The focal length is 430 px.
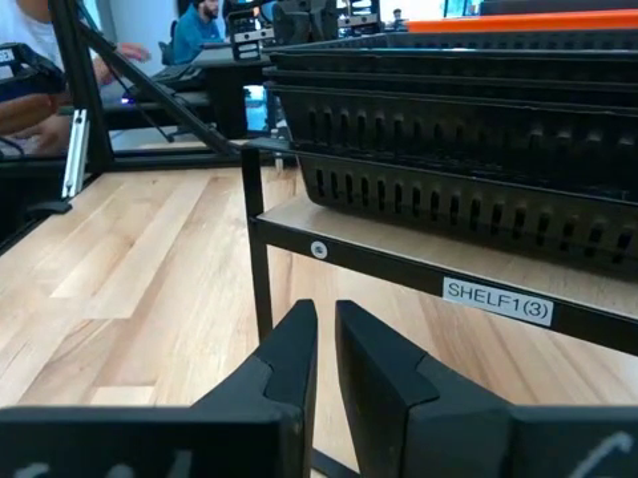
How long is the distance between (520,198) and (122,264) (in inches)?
16.11

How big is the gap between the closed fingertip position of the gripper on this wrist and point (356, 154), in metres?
0.08

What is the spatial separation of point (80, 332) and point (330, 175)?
0.29 m

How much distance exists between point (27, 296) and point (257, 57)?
14.76 inches

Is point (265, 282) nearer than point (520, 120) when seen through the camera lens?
No

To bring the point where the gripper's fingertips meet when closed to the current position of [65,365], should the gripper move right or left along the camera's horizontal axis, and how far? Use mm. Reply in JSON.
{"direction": "left", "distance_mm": 195}

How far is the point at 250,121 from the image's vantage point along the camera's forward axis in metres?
1.01

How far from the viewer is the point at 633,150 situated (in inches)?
4.75

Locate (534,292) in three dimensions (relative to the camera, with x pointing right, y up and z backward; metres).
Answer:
(0.067, -0.017, -0.139)

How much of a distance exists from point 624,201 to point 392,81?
7.7 centimetres

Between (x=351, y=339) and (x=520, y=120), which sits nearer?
(x=351, y=339)

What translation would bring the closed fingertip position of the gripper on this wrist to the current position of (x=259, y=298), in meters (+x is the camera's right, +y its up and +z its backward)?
(-0.033, -0.010, -0.103)

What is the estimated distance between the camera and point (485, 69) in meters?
0.13

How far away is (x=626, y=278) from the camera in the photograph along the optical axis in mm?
142

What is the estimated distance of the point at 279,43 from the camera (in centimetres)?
50.2

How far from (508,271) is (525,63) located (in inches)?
2.56

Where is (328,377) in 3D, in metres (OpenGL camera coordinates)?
(0.007, -0.098, -0.305)

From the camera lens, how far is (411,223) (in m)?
0.17

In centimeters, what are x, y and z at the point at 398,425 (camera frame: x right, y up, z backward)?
(1.2, -3.0, -6.9)

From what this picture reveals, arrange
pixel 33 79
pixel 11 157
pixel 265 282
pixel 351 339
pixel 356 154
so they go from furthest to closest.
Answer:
1. pixel 11 157
2. pixel 33 79
3. pixel 265 282
4. pixel 356 154
5. pixel 351 339

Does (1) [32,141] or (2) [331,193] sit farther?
(1) [32,141]

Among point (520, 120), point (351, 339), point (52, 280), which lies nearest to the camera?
point (351, 339)

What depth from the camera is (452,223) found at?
0.16m

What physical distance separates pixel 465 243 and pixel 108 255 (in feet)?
1.36

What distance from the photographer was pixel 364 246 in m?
0.17

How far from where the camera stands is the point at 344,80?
156mm

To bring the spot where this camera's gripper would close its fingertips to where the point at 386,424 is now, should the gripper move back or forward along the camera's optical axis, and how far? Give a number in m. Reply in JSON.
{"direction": "back", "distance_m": 0.035}
